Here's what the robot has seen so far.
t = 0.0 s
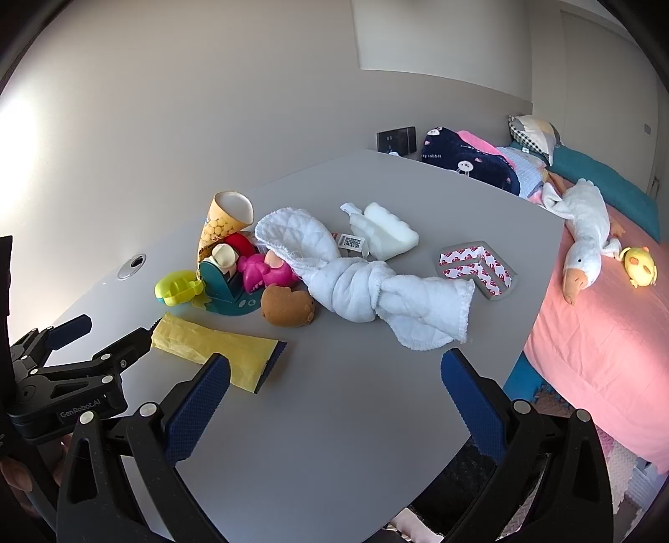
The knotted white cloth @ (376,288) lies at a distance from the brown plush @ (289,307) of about 7.3 centimeters.
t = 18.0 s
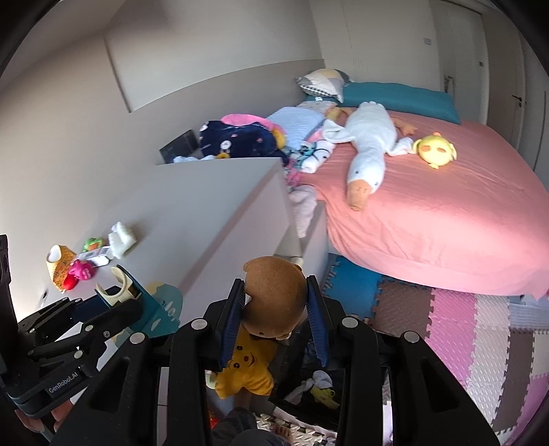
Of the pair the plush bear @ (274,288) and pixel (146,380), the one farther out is the plush bear @ (274,288).
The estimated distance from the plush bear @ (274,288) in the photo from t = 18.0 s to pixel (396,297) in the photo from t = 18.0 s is 96.4 centimeters.
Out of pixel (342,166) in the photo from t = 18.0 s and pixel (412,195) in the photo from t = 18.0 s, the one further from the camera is pixel (342,166) in the photo from t = 18.0 s.
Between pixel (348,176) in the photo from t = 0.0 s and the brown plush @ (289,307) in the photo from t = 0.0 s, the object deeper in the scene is pixel (348,176) in the photo from t = 0.0 s.
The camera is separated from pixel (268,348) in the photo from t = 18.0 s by 80.7 centimeters.
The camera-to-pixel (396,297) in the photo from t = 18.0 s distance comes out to 82.7 centimeters.
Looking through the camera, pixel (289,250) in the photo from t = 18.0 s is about 60.1 centimeters away.
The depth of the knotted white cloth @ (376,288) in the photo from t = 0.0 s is 17.4 centimeters.
